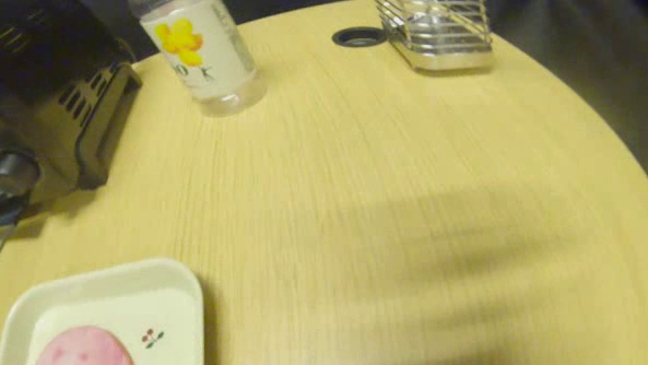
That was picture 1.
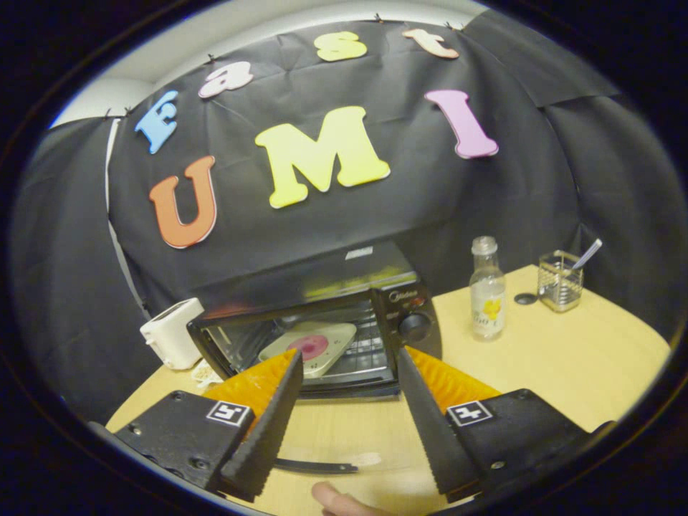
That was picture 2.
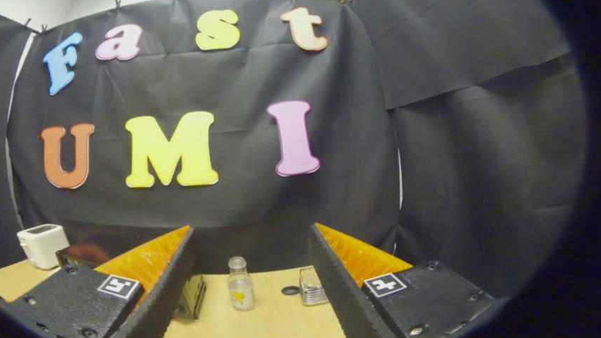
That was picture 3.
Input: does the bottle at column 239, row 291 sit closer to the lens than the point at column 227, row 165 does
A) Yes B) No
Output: A
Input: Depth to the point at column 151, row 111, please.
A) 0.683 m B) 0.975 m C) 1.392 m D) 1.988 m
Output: A
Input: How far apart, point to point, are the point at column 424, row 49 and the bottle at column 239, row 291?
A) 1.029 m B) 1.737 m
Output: A
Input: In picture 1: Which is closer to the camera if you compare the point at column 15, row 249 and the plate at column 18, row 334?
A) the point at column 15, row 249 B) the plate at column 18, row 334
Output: B
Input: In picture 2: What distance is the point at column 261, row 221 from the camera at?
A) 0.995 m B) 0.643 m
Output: B
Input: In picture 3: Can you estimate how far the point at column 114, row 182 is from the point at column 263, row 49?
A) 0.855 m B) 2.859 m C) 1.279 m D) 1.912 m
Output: A
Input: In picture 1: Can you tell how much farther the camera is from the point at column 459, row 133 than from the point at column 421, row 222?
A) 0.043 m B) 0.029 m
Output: A
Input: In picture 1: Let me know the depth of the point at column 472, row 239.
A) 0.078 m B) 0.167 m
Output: B
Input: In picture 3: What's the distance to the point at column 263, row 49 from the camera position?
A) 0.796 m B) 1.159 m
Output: A
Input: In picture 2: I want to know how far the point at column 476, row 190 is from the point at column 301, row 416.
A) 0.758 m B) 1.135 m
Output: A
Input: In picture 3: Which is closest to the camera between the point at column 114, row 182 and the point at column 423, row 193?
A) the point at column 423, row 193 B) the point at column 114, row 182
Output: B
